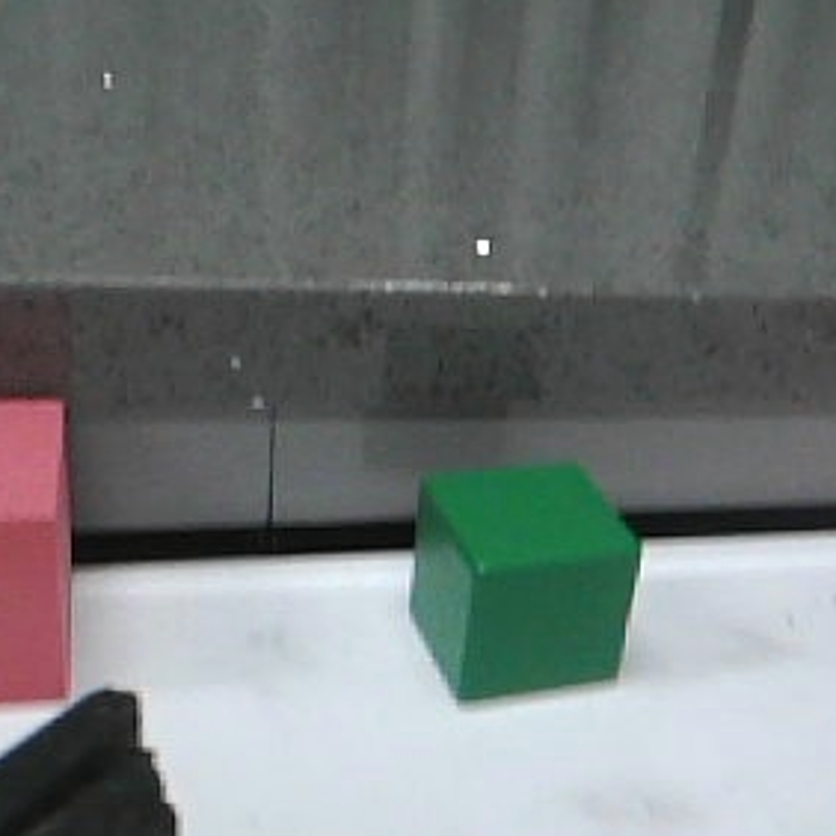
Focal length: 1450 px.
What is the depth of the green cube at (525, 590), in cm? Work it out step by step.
Real span ≈ 6.2 cm
Edges: (516, 470), (533, 689)
Apparent span = √((533 − 516)² + (689 − 470)²) = 220 px
Distance = focal length × real span / apparent span = 1450 × 6.2 / 220 = 40.9 cm
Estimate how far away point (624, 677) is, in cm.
42.4
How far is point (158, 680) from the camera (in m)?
0.395
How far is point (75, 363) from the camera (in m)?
0.401
